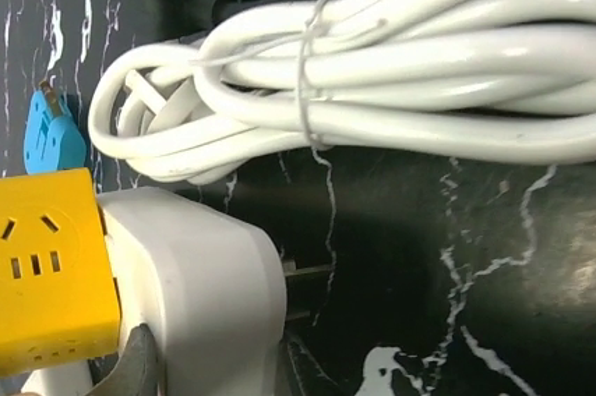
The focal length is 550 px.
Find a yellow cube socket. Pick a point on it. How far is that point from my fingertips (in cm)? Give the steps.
Where the fingertips would meet: pixel (225, 345), depth ≈ 14.9 cm
Yellow cube socket: pixel (17, 271), depth ≈ 18.4 cm
Ahead = object depth - fingertip depth = 18.4 - 14.9 = 3.5 cm
Right of the fingertips ≈ -7.1 cm
Down from the fingertips ≈ -2.0 cm
Straight-line distance = sqrt(ahead^2 + right^2 + down^2) = sqrt(3.5^2 + (-7.1)^2 + (-2.0)^2) = 8.2 cm
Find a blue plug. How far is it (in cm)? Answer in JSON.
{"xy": [53, 141], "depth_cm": 31.8}
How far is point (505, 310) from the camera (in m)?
0.122
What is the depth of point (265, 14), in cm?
13.3
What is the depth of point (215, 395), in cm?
14.2
